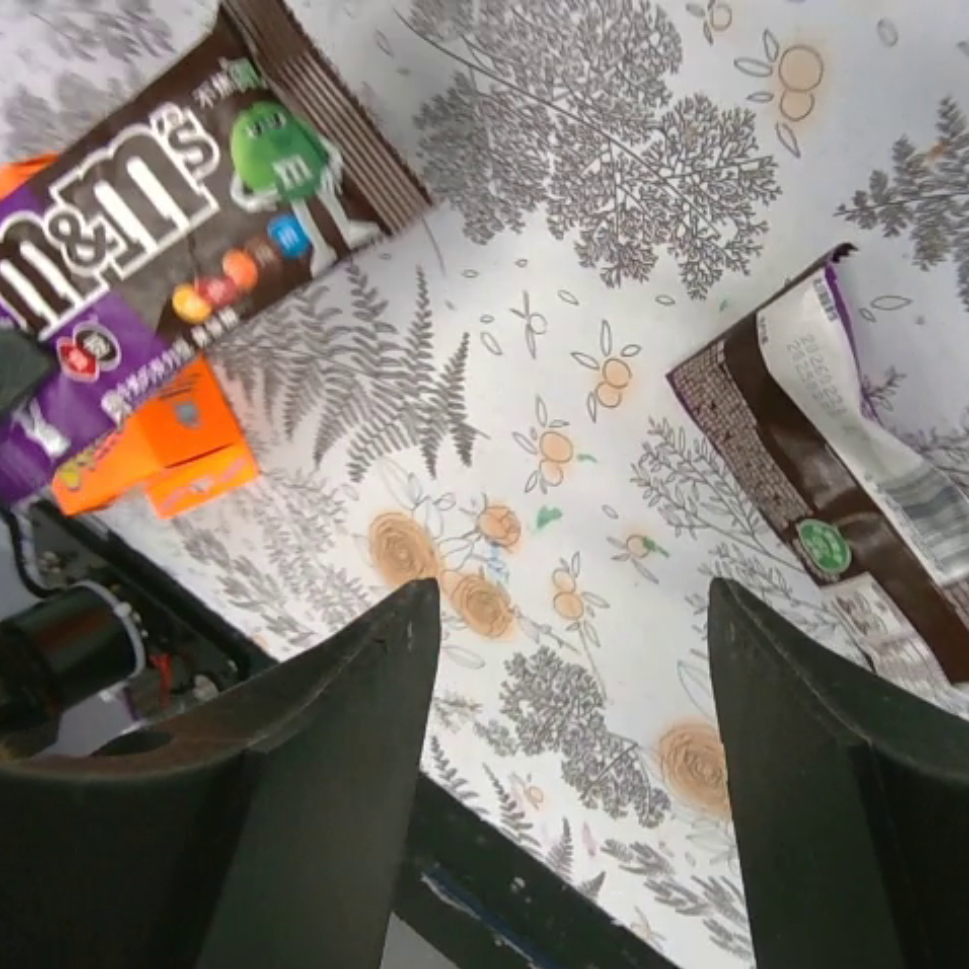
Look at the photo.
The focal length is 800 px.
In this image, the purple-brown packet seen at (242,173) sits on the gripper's left.
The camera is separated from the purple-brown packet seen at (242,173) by 18.3 cm.
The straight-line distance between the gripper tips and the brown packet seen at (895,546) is 9.7 cm.
